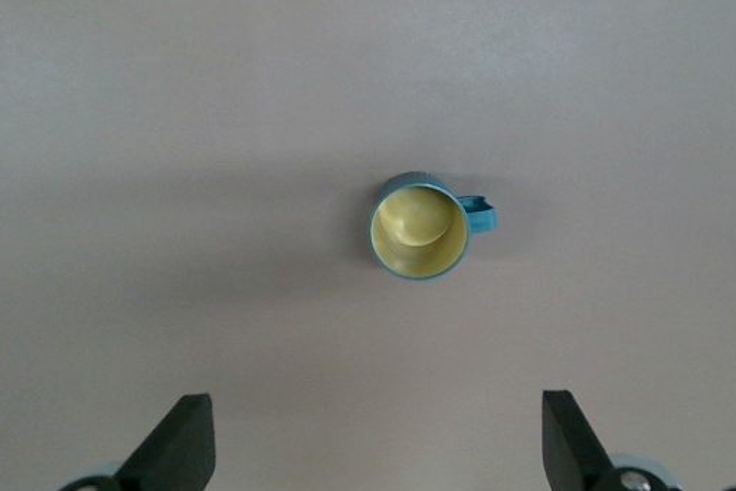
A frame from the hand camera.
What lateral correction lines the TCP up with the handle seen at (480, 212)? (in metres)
Close to 0.067 m right.

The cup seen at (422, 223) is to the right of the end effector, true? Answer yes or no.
yes

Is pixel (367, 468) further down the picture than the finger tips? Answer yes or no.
Yes.

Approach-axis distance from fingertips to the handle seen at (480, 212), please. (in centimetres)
29.7 cm more.

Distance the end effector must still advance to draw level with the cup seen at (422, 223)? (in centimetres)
Roughly 36.8 cm ahead of the tips.

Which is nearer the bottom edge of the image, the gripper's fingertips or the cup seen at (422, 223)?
The gripper's fingertips are nearer the bottom of the image than the cup seen at (422, 223).

